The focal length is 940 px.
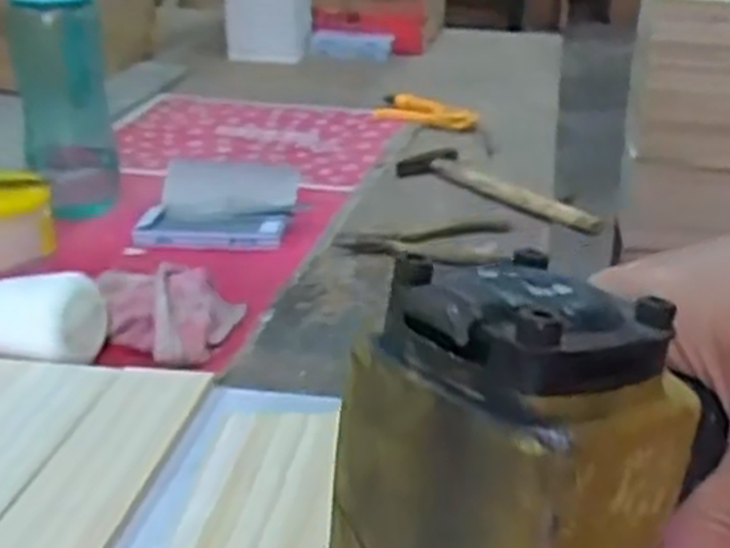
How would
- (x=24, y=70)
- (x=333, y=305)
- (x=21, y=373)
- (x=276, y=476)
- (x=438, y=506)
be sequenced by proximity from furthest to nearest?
(x=24, y=70) → (x=333, y=305) → (x=21, y=373) → (x=276, y=476) → (x=438, y=506)

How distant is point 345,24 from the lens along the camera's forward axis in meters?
1.498

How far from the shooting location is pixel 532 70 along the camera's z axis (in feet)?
5.039

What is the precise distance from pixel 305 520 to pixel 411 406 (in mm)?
229

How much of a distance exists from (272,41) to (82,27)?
653mm

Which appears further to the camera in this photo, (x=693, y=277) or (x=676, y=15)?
(x=676, y=15)

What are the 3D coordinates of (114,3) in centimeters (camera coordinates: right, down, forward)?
(-33.6, -36.8, 130.8)

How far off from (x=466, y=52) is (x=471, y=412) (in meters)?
1.441

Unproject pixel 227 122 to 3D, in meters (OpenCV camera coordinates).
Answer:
(-0.164, -0.185, 1.163)

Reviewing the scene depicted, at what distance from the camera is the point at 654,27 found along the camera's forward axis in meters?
0.911

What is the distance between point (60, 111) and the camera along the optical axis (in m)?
0.863

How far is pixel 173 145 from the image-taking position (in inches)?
42.62

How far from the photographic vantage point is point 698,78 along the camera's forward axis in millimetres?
908

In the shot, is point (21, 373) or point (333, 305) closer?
point (21, 373)

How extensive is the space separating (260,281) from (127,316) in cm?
19.7

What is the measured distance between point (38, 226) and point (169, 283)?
0.148 meters

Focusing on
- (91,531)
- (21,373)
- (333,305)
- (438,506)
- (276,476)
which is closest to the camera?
(438,506)

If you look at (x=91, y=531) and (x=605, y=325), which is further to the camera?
(x=91, y=531)

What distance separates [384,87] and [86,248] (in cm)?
76.0

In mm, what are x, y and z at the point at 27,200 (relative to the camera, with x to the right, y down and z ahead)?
(-265, -60, 785)

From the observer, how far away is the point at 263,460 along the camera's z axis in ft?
1.427

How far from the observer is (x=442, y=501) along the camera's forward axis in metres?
0.178

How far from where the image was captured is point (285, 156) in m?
1.064
